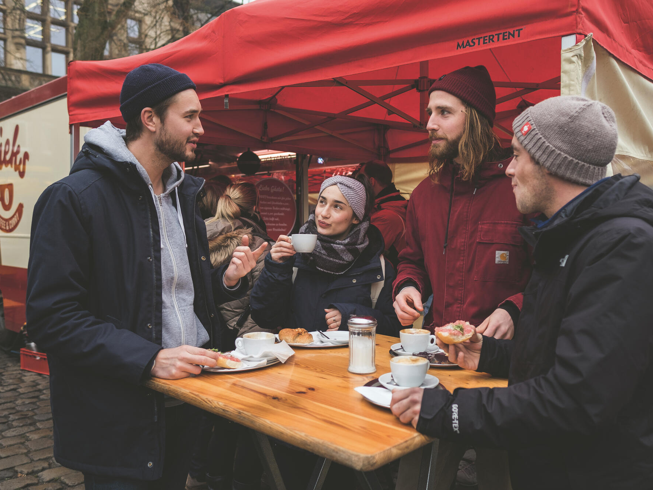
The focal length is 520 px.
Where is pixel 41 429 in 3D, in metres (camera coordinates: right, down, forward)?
(-2.58, 1.67, 4.69)

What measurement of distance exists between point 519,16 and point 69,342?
6.71ft

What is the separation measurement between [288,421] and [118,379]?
74 cm

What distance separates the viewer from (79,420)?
184 cm

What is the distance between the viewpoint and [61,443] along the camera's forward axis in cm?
186

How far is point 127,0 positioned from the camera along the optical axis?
37.2 feet

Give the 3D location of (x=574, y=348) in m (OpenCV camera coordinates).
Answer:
(0.58, 0.24, 1.22)

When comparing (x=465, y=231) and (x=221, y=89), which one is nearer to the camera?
(x=465, y=231)

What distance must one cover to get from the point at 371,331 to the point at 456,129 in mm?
1173

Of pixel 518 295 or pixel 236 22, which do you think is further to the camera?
pixel 236 22

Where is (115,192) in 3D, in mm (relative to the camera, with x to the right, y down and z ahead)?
(-795, -198, 1953)

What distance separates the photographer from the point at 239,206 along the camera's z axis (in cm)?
373

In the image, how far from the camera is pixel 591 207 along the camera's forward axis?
4.41 feet

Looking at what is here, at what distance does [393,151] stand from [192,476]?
455 centimetres

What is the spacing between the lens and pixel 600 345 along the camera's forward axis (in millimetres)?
1185

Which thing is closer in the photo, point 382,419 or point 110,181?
point 382,419

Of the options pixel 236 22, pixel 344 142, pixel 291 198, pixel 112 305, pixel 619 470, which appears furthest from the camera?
pixel 291 198

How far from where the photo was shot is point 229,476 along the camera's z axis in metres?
3.59

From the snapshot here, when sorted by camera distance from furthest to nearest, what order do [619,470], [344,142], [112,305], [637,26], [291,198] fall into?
[291,198], [344,142], [637,26], [112,305], [619,470]

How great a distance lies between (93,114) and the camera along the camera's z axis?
13.1ft

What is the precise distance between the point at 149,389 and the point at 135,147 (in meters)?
0.97

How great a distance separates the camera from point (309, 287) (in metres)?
2.97

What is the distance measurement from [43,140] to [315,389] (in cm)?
561
